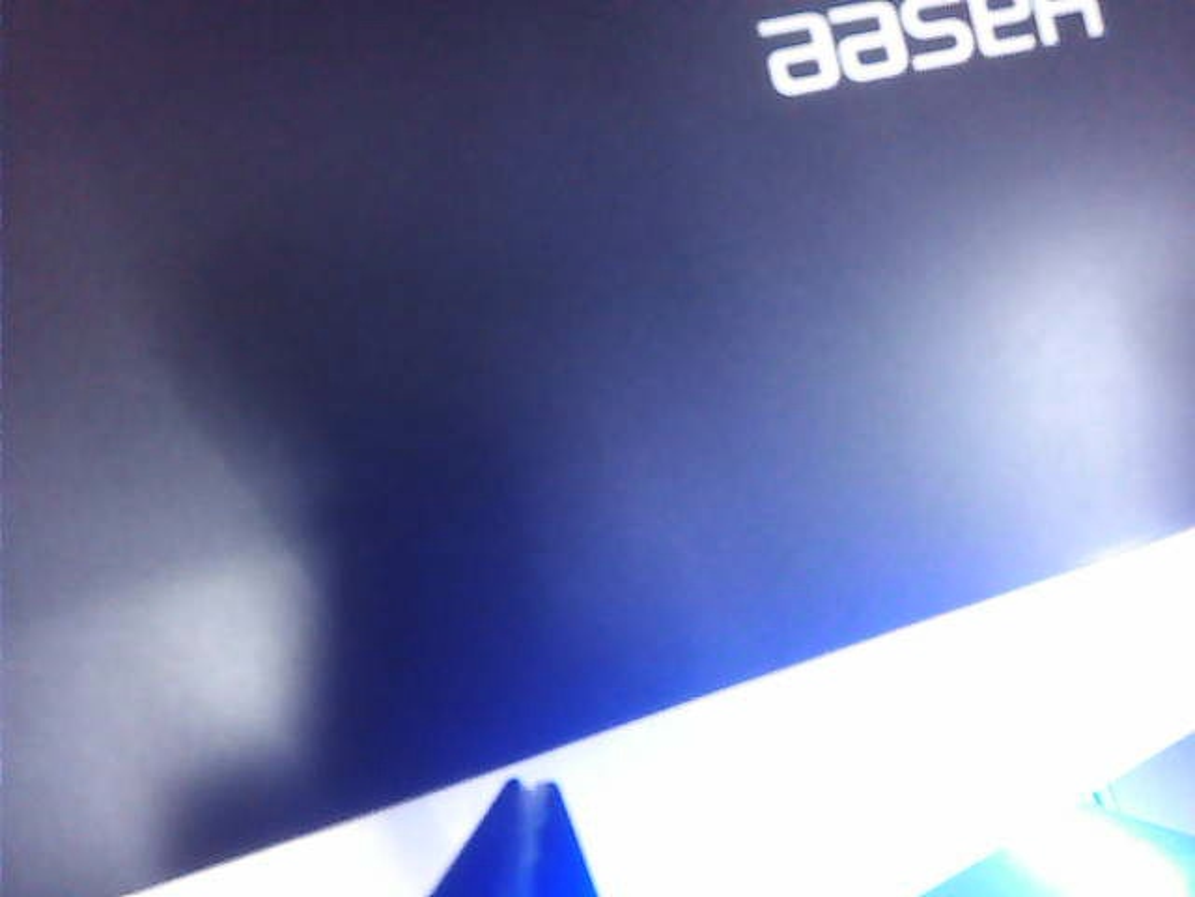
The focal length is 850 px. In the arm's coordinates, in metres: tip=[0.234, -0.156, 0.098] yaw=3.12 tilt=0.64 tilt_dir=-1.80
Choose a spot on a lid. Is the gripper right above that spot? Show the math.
Lid: pixel (561, 372)
Spot straight below the gripper: (530, 790)
Offset right in the image ≈ 0.001 m
Offset up in the image ≈ 0.045 m
Image right, in the arm's axes = (cos(yaw), sin(yaw)) = (cos(3.12), sin(3.12)) = (-1.000, 0.022)
Image up, in the arm's axes = (-sin(yaw), cos(yaw)) = (-0.022, -1.000)
Move = offset right · image right + offset up · image up = 0.001 · (-1.000, 0.022) + 0.045 · (-0.022, -1.000) = (-0.002, -0.045) m
New position = tip + move = (0.234, -0.156) + (-0.002, -0.045) = (0.232, -0.201) m
Distance to move = √((-0.002)² + (-0.045)²) = 0.045 m
Lined up (within 0.02 m)? 0.045 ≥ 0.02, so no
